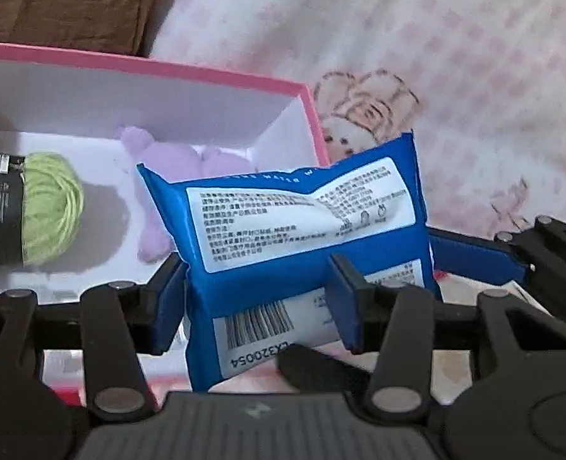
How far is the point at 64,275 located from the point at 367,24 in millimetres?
296

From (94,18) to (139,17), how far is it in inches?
1.60

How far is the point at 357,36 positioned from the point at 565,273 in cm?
24.3

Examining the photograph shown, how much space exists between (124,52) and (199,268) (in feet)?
0.811

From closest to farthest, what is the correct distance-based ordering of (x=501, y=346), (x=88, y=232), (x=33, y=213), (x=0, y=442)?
(x=0, y=442) → (x=501, y=346) → (x=33, y=213) → (x=88, y=232)

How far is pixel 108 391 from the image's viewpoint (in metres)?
0.066

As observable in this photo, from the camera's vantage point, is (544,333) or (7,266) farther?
(7,266)

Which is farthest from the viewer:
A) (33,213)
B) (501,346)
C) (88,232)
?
(88,232)

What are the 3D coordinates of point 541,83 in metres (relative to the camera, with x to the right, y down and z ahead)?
(0.244, -0.126, 0.380)

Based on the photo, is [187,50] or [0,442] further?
[187,50]

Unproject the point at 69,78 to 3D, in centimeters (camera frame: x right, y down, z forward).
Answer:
(-14.4, -9.8, 28.4)

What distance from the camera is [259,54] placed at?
338 mm

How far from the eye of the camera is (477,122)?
40.9cm

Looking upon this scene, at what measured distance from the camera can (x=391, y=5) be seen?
0.326 meters

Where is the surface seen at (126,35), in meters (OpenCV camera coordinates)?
(-0.115, -0.140, 0.313)

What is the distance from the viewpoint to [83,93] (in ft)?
0.992

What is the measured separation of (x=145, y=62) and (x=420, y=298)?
255 mm

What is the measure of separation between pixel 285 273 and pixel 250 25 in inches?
9.17

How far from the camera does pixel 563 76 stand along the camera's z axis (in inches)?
14.79

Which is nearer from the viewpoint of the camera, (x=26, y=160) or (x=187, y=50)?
(x=26, y=160)

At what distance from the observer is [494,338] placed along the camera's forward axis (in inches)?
3.10

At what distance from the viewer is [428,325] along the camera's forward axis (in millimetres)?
86

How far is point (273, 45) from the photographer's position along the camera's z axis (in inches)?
13.20
